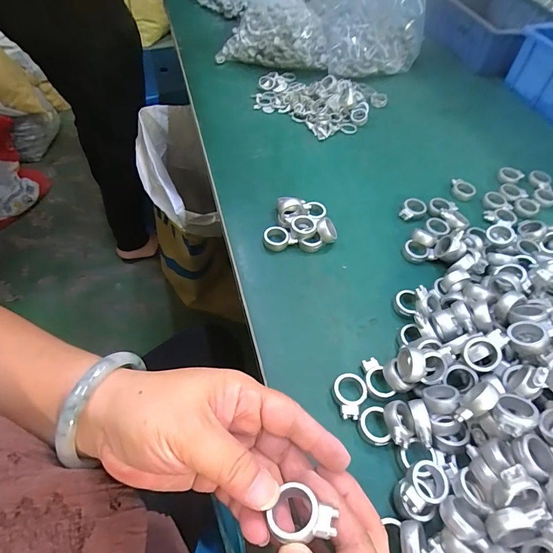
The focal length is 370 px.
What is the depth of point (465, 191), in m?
0.447
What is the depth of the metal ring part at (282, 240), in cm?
38.2
